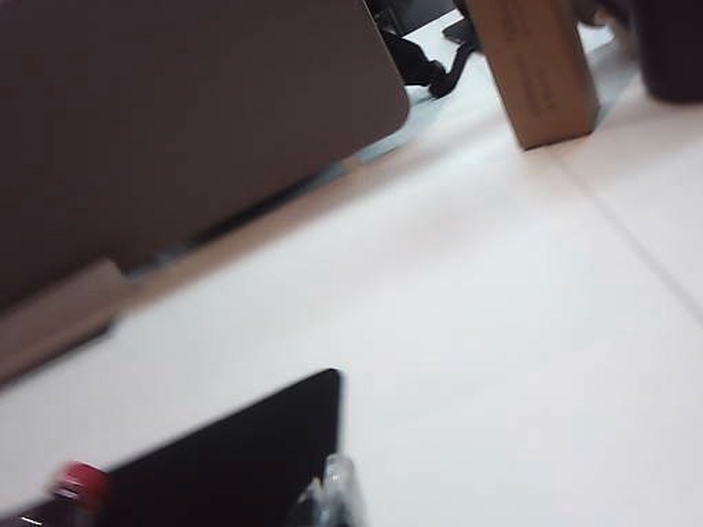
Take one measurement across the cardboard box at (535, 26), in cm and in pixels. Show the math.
Physical span ≈ 7.7 cm
Edges: (482, 44), (573, 14)
Span in pixels = √((573 - 482)² + (44 - 14)²) = 96 px
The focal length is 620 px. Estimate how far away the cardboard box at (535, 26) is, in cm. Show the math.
Distance from the camera = focal length × physical span / span in pixels = 620 × 7.7 / 96 = 49.7 cm
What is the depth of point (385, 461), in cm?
33.1
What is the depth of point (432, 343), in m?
0.398
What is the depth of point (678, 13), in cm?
46.9
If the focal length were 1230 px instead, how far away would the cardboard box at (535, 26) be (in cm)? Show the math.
Distance from the camera = focal length × physical span / span in pixels = 1230 × 7.7 / 96 = 98.7 cm
